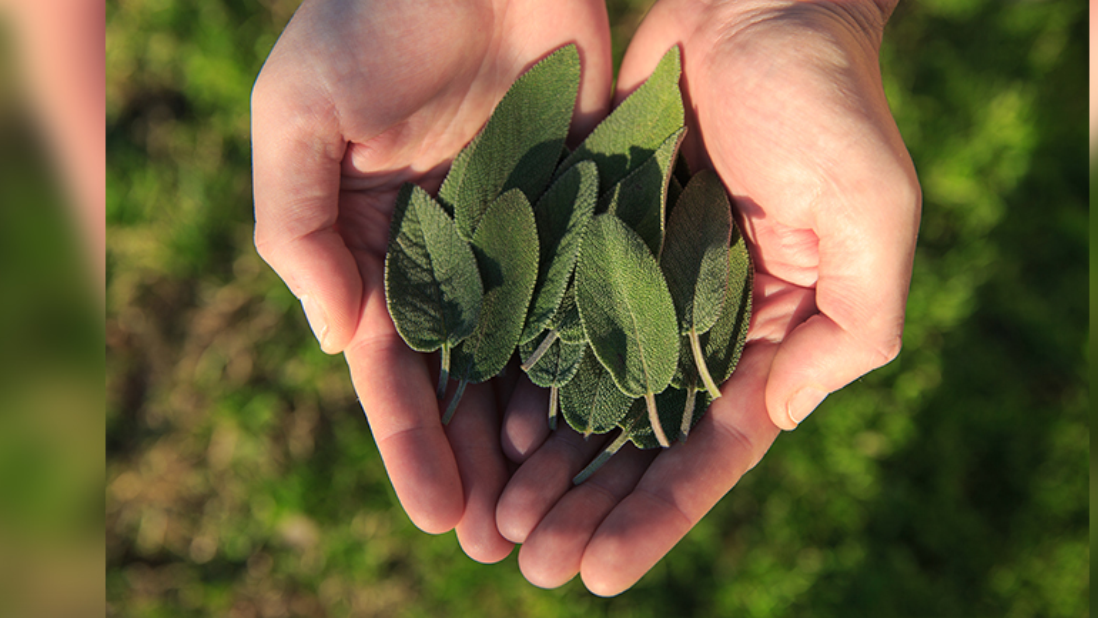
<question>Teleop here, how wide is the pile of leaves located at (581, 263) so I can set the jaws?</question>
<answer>Somewhere near 8.1cm.</answer>
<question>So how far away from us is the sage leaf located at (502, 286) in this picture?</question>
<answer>Roughly 28.5cm.</answer>
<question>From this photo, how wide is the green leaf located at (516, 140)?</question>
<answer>About 2.0cm, judging by the image.</answer>
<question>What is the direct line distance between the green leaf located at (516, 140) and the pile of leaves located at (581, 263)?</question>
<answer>Around 3.8cm.</answer>
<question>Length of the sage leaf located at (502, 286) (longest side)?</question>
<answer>I'd say 4.4cm.</answer>
